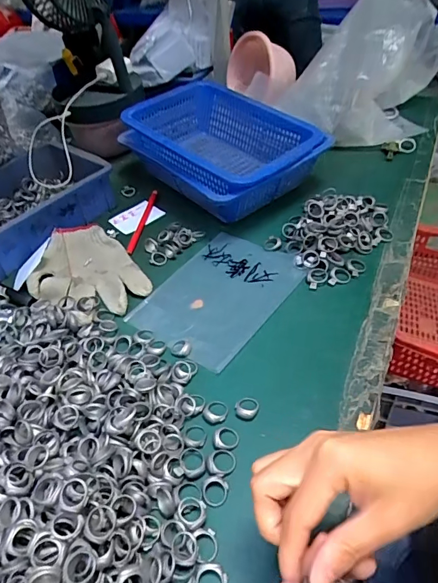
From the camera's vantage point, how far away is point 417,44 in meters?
0.732

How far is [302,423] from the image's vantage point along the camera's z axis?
39.2 centimetres

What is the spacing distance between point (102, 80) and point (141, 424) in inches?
28.15

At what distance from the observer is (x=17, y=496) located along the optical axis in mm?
334

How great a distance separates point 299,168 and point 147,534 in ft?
1.595

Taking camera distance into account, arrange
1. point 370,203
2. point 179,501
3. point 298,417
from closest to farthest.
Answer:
point 179,501
point 298,417
point 370,203

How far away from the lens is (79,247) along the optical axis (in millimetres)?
622

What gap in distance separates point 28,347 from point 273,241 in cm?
33.2

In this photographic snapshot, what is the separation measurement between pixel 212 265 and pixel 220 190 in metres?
0.111

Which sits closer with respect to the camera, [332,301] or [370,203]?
[332,301]

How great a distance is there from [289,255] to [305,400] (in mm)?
216

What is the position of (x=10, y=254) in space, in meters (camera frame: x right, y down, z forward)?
(-0.293, -0.051, 0.601)

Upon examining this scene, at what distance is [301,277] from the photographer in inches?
20.91

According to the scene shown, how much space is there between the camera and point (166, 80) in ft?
3.134

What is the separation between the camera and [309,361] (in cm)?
44.6

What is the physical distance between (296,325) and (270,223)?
19.0 centimetres

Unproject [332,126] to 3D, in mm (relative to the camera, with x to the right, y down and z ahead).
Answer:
(202, -295, 765)

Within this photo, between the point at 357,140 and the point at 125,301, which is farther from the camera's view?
the point at 357,140

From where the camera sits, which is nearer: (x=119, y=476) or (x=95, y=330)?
(x=119, y=476)

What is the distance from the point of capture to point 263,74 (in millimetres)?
870

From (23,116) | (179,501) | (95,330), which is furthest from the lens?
(23,116)

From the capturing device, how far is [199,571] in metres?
0.316

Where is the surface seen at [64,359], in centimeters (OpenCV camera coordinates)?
(-16.8, 7.4, 46.8)
